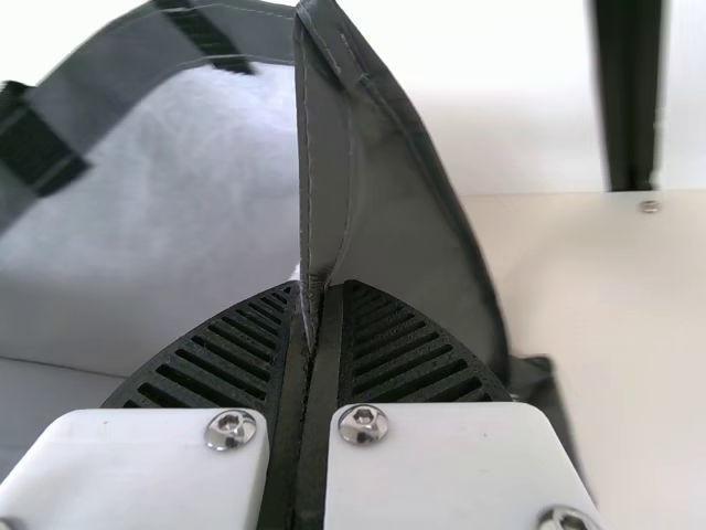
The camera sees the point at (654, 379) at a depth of 35 cm.
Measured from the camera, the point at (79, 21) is 45 cm away.
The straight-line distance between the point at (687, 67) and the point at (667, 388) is 24 cm.
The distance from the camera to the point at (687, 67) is 29 cm.
